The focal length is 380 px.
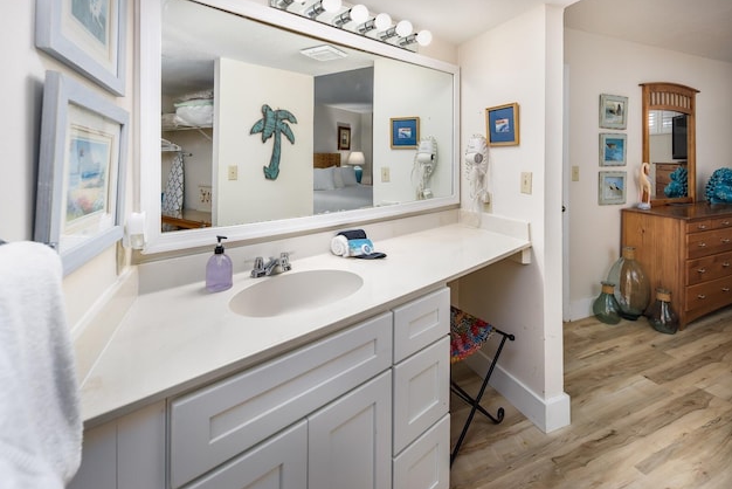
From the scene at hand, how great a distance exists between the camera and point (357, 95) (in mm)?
1746

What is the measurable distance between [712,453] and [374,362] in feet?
5.34

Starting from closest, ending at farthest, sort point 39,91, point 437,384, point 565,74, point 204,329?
1. point 39,91
2. point 204,329
3. point 437,384
4. point 565,74

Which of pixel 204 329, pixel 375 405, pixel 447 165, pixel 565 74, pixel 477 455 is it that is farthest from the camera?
pixel 565 74

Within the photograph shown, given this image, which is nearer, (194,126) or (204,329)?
(204,329)

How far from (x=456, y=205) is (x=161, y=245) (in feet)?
5.29

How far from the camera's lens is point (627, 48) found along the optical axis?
9.44 ft

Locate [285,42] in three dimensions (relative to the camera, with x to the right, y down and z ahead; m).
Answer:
(-0.31, -0.78, 1.47)

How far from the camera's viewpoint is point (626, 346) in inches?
101

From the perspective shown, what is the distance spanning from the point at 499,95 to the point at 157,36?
4.93 feet

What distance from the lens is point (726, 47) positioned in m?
3.05

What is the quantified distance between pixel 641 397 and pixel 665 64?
8.82ft

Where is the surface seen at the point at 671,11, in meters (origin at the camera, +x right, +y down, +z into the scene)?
(1.85, -1.41, 2.30)

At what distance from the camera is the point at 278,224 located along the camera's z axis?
4.88ft

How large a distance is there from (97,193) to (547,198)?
1.68 metres

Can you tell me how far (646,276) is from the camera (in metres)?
2.93

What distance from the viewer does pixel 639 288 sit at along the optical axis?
2.92 meters

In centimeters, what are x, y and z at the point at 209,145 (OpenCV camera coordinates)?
(-53, -34, 130)

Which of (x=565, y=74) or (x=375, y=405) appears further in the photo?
(x=565, y=74)

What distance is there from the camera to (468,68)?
6.90ft

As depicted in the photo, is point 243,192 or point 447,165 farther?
point 447,165

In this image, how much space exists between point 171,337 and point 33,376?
49 cm

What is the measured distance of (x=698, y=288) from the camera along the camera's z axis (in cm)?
282
